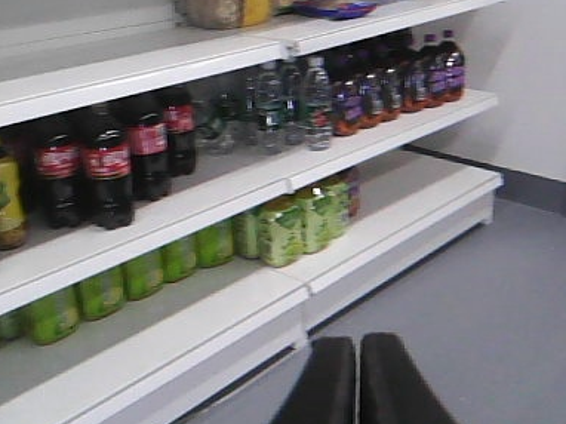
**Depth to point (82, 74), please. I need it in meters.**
1.330m

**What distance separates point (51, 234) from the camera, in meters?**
1.407m

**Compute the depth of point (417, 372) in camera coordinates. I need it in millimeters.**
100mm

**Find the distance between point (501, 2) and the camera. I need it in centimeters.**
210.8cm

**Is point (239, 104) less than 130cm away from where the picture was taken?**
nope

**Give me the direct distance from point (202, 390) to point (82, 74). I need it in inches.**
26.7in

